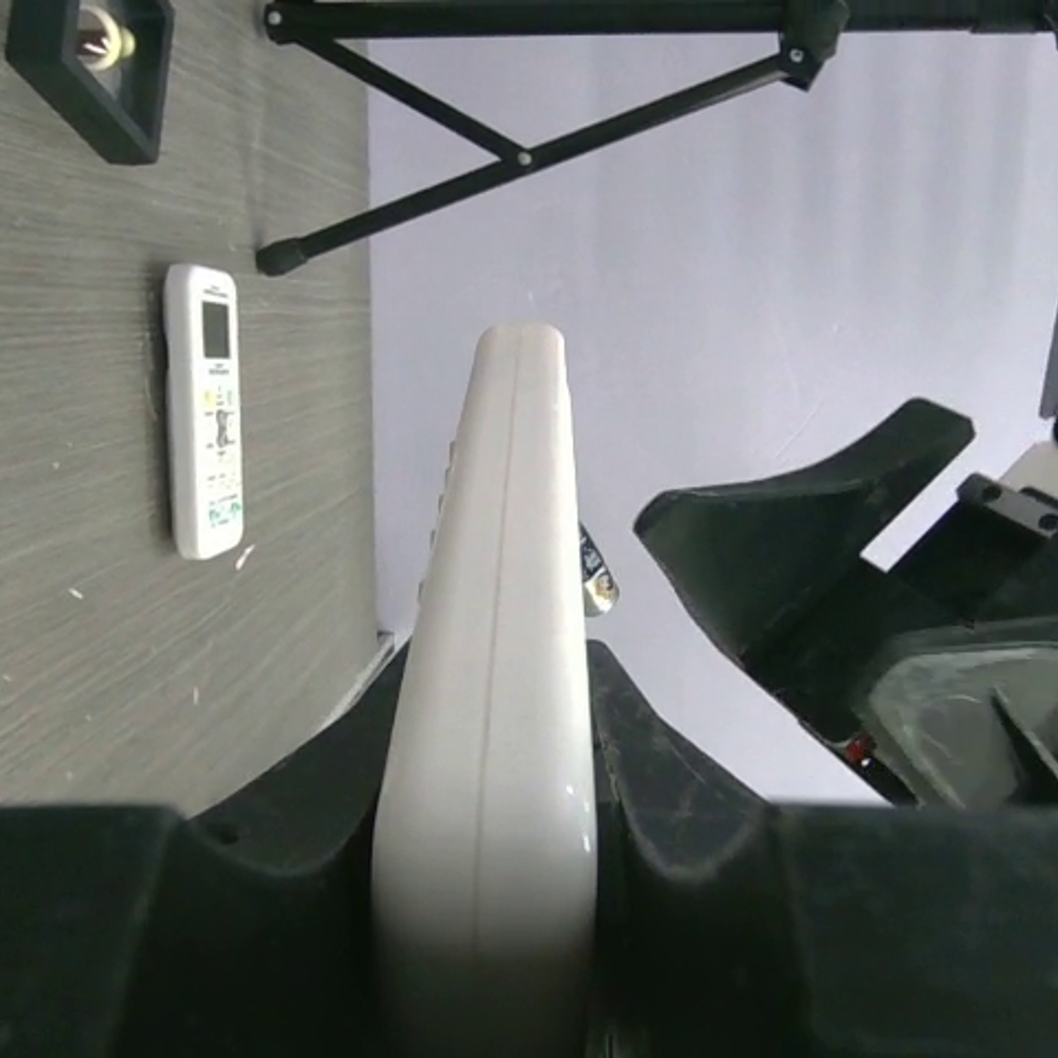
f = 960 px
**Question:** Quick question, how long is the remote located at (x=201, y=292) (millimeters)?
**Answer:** 130

